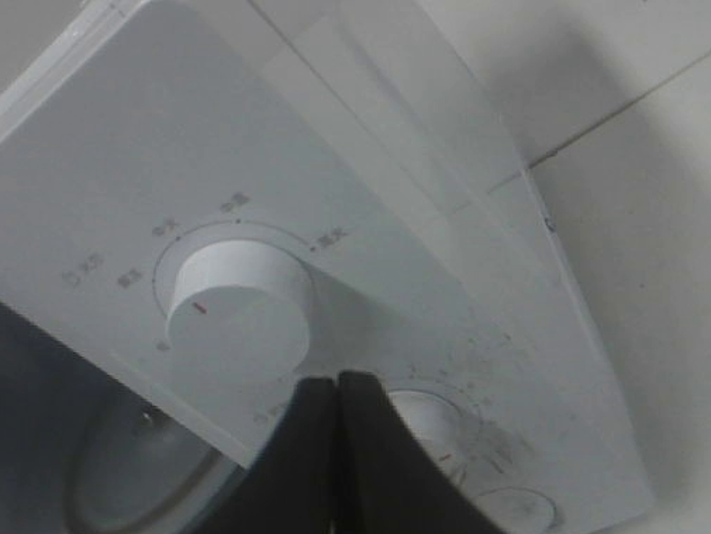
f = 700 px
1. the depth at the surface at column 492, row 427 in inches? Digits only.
9.0
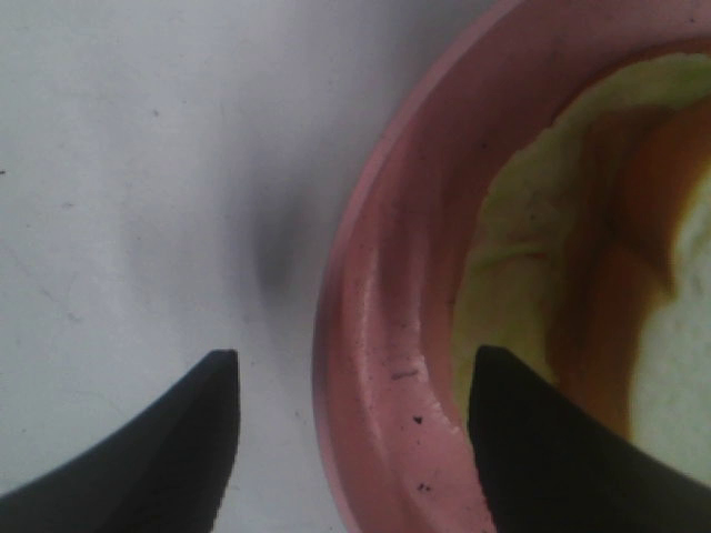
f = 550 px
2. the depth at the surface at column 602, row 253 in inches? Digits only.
5.0
